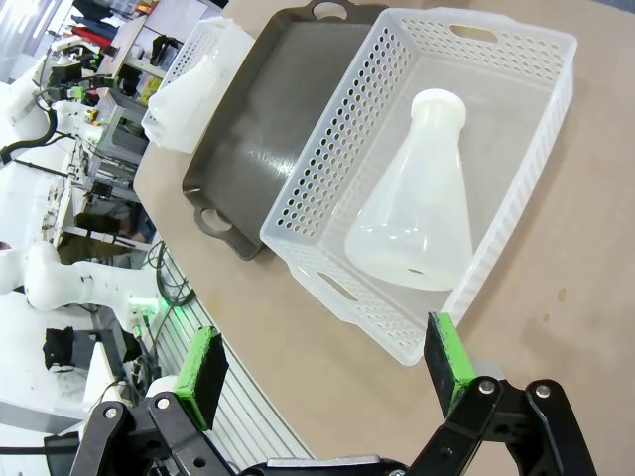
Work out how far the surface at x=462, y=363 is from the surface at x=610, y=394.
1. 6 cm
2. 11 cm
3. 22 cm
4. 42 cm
3. 22 cm
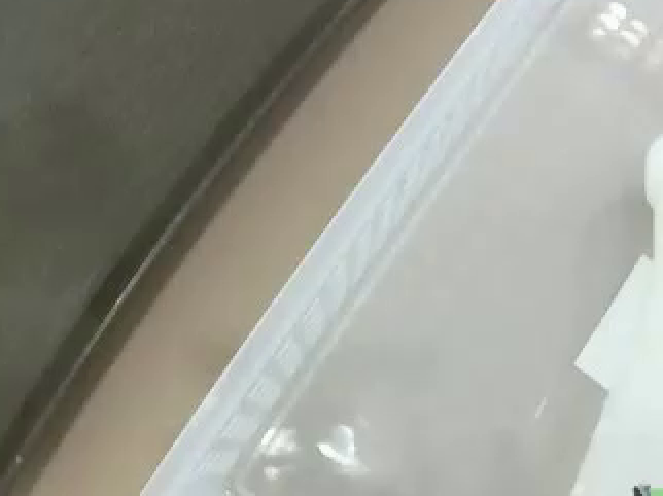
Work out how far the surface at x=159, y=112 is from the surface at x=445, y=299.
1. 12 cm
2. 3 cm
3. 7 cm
1. 12 cm
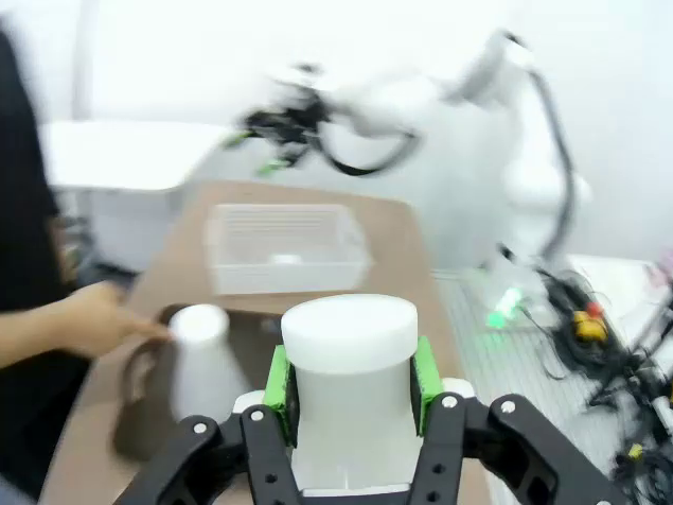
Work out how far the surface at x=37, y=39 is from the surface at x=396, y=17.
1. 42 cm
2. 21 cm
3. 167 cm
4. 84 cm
3. 167 cm
